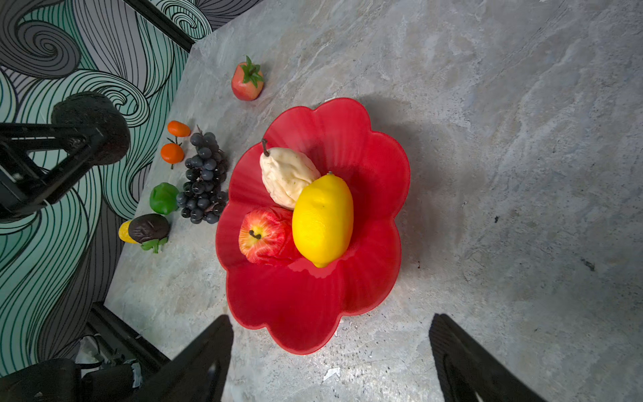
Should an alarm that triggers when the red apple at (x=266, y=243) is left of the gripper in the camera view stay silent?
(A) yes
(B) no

(B)

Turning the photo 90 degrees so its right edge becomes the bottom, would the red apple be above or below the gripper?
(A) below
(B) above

(B)

